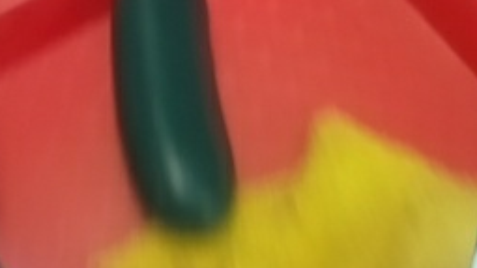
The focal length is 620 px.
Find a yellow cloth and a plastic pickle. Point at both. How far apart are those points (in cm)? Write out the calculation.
Yellow cloth: at (333, 261), depth: about 11.6 cm
Plastic pickle: at (171, 85), depth: about 13.6 cm
Gap in the image plane: about 4.6 cm
Depth gap = 13.6 - 11.6 = 2.0 cm
Total distance = sqrt(gap in the image plane^2 + depth gap^2) = sqrt(4.6^2 + 2.0^2) = 5.0 cm
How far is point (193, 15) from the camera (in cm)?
14.9
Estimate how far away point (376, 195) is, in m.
0.124
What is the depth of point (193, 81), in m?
0.139
